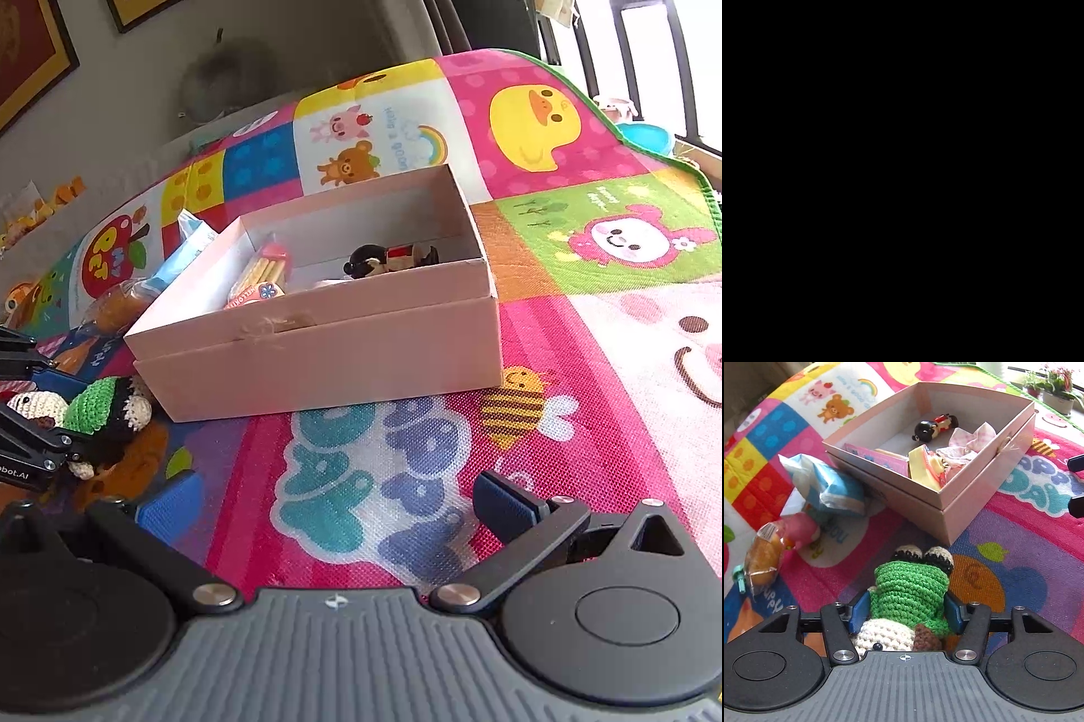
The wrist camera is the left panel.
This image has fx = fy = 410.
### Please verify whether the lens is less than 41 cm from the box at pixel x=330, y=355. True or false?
true

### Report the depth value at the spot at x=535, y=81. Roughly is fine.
The spot at x=535, y=81 lies at roughly 39 cm from the camera.

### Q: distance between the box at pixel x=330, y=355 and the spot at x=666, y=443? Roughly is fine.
From the box at pixel x=330, y=355 to the spot at x=666, y=443 it is 16 cm.

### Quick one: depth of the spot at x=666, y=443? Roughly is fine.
The camera is separated from the spot at x=666, y=443 by 14 cm.

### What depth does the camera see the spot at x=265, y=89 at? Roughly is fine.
Relative to the camera, the spot at x=265, y=89 sits at a depth of 100 cm.

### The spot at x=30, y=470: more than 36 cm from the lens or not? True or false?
false

